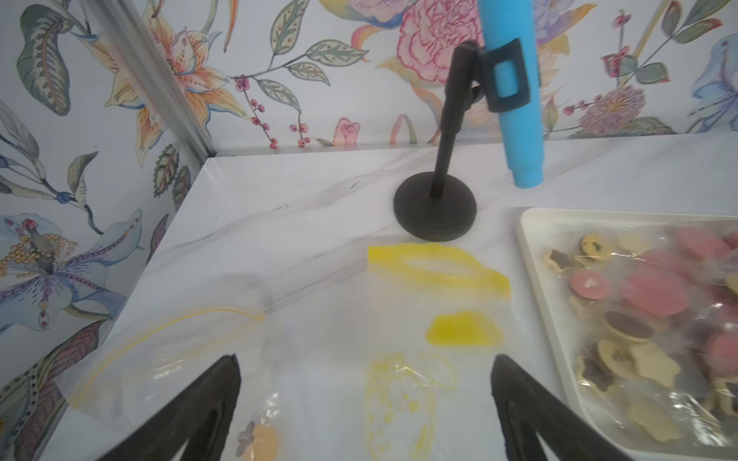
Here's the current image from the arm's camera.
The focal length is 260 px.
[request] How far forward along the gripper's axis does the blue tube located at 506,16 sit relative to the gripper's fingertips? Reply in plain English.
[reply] 6.2 inches from the fingertips.
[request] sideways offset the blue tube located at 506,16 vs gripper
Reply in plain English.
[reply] 3.8 inches to the right.
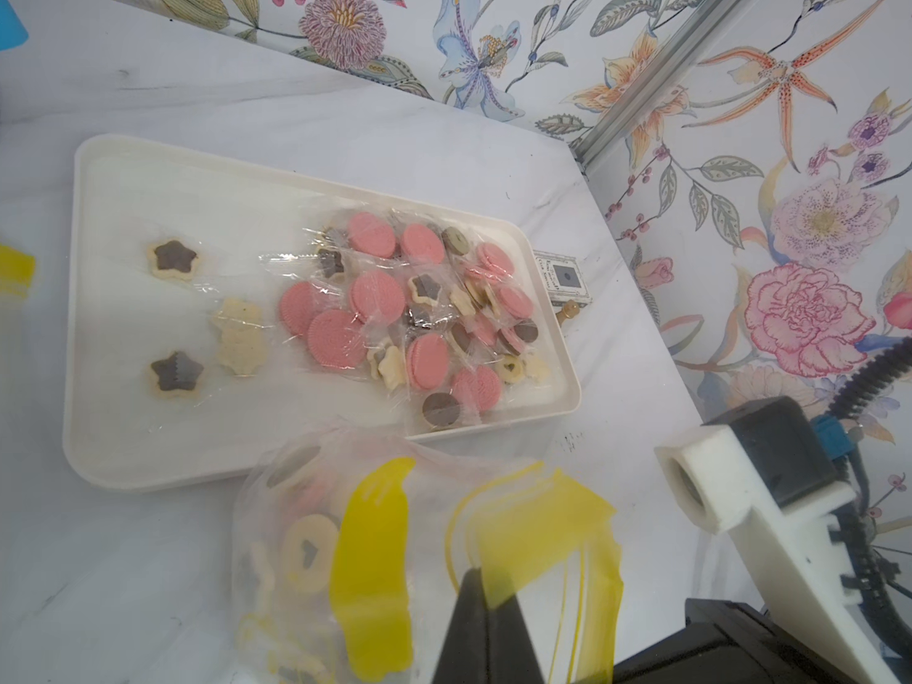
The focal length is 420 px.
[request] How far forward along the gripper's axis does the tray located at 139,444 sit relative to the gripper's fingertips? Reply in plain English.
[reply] 4.9 inches from the fingertips.
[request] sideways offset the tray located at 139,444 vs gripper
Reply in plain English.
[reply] 7.7 inches to the left.
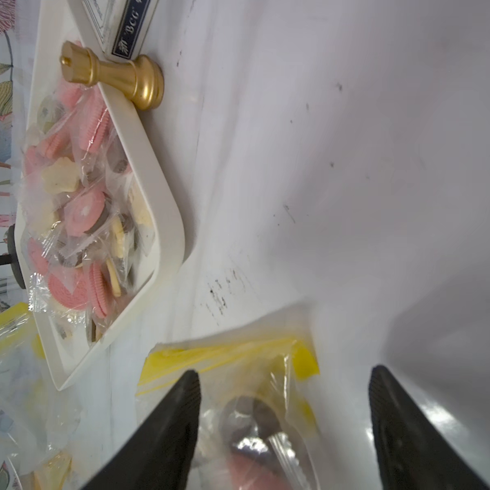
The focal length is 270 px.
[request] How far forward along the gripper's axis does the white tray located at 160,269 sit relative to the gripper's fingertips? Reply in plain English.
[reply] 2.4 inches from the fingertips.
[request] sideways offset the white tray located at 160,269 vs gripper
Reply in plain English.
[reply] 2.6 inches to the left.
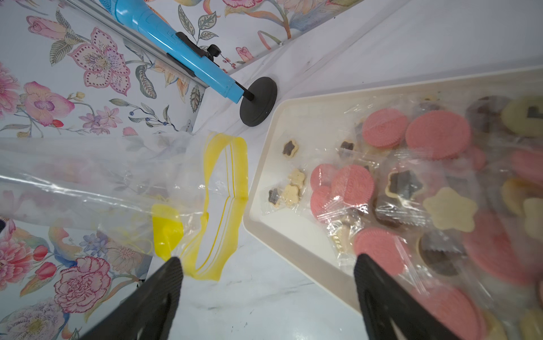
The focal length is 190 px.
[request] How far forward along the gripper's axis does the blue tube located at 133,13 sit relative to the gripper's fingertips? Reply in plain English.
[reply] 10.5 inches from the fingertips.
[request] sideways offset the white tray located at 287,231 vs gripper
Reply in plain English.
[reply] 1.2 inches to the right.
